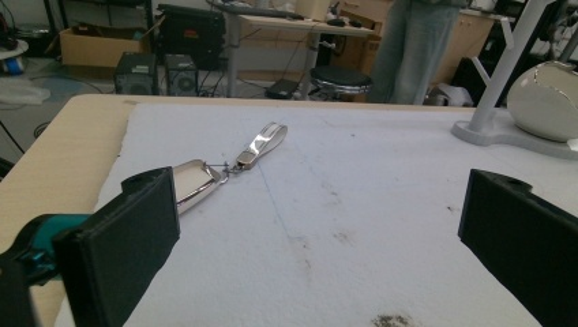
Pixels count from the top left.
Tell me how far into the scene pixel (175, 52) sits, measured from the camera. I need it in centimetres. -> 243.7 centimetres.
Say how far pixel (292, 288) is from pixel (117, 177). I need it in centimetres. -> 17.3 centimetres.
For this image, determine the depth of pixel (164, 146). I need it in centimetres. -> 30.3 centimetres.
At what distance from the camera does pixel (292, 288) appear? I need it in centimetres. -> 18.3 centimetres.
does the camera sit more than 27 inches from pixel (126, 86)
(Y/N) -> Y.
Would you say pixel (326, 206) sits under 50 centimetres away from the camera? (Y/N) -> Y.
